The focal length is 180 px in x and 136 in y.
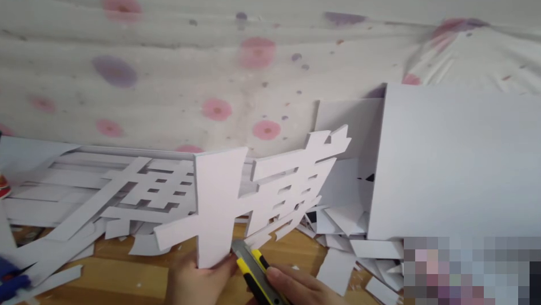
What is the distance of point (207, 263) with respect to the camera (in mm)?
201

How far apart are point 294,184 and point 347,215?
10.51 inches

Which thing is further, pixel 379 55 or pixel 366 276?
pixel 379 55

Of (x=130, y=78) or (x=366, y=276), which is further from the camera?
(x=130, y=78)

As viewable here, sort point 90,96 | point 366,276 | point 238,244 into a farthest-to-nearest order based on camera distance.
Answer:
point 90,96, point 366,276, point 238,244

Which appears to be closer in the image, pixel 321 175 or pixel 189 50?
pixel 321 175

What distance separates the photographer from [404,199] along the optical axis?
1.309ft

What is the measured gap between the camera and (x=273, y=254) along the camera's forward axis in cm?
36.0

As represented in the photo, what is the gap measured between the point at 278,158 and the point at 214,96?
345 millimetres

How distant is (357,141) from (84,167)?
0.734 meters

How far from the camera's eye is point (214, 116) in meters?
0.466

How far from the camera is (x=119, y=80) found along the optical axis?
0.401 meters

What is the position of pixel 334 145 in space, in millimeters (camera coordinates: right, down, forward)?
(87, -14, 257)

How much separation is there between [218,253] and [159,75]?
475mm

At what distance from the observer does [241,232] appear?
9.34 inches

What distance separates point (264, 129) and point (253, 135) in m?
0.041

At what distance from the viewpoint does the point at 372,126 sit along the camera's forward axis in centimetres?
48.4

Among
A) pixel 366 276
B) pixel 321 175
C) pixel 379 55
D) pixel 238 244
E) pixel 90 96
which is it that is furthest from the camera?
pixel 90 96

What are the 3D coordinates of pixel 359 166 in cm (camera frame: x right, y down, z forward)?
(24.8, 5.2, 53.5)

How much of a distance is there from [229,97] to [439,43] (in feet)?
1.393

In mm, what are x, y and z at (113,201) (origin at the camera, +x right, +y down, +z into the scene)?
(-353, 146, 379)

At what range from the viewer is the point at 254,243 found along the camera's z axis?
0.884 ft

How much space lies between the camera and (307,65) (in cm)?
38.6
